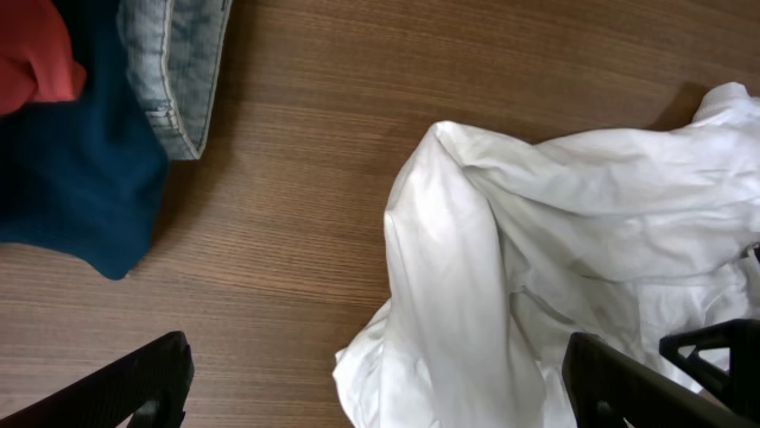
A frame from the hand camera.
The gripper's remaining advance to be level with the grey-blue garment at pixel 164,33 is 0.151 metres.
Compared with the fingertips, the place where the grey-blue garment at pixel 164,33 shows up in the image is higher.
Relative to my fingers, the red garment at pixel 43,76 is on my left.
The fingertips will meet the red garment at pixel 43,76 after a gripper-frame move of 0.150 metres left, 0.053 metres up and 0.108 metres forward.
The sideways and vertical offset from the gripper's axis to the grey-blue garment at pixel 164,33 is 0.113 metres left and 0.069 metres up.
